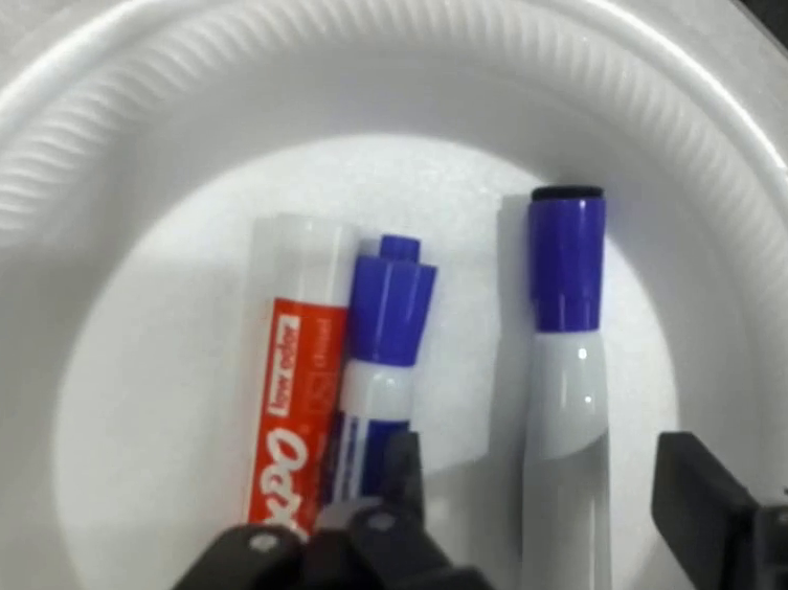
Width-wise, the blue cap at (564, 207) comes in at 0.017 m.
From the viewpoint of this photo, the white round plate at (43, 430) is 0.168 m away.
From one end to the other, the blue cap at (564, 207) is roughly 0.033 m.
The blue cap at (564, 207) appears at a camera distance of 0.171 m.
